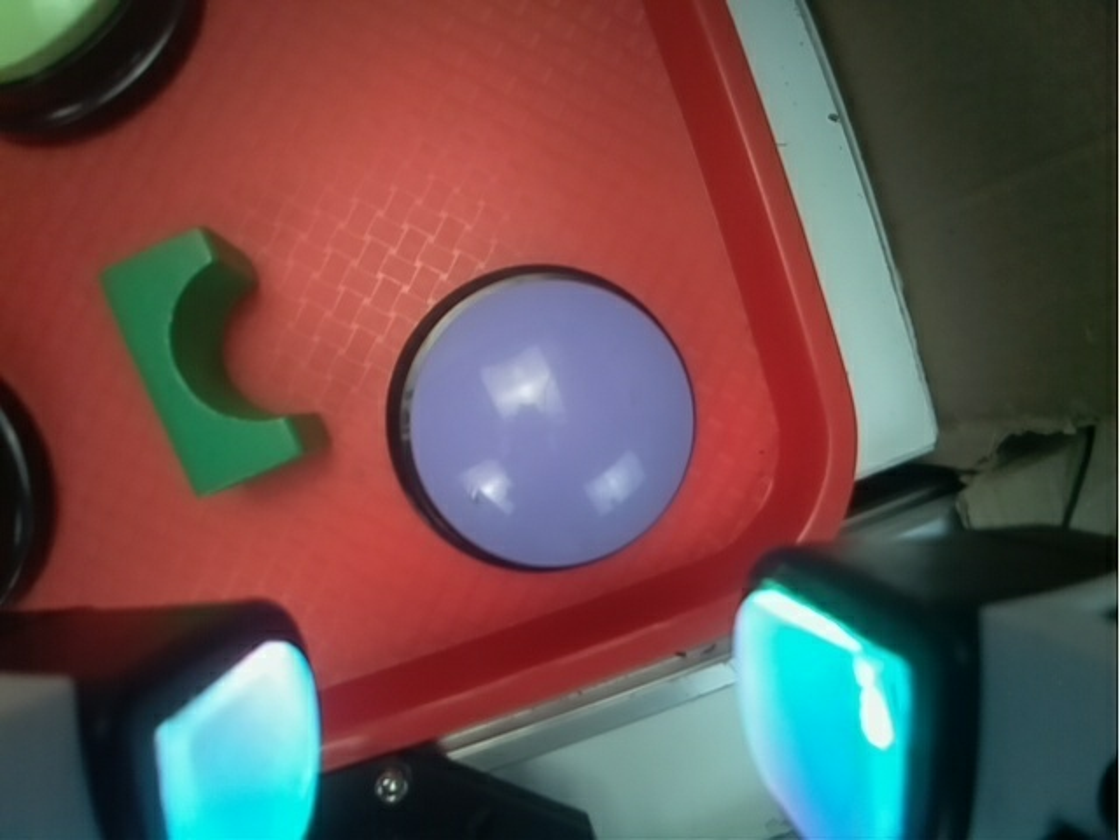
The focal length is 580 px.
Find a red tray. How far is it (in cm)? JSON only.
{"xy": [391, 149], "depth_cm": 16.5}
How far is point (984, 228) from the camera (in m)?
0.151
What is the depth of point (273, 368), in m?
0.164
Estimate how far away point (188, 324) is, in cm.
14.0
